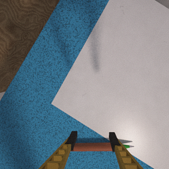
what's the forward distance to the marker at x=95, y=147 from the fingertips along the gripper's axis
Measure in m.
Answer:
about 0.092m
